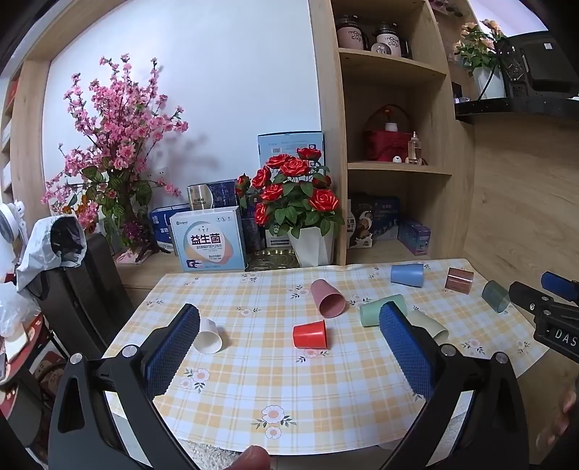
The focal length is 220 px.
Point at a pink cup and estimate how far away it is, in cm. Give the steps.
Pixel: (330, 302)
Endpoints: (315, 280), (338, 315)
Span in pixels = √((338 - 315)² + (315 - 280)²) = 42 px
Real span ≈ 11.3 cm
Depth = focal length × real span / span in pixels = 220 × 11.3 / 42 = 59.2 cm
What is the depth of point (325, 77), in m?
0.65
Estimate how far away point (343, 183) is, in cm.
64.0
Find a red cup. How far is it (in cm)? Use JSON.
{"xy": [308, 337], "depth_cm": 42.6}
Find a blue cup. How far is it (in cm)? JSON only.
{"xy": [409, 274], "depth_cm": 60.1}
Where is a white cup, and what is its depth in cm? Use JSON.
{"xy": [208, 341], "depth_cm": 46.3}
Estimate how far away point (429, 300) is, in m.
0.54
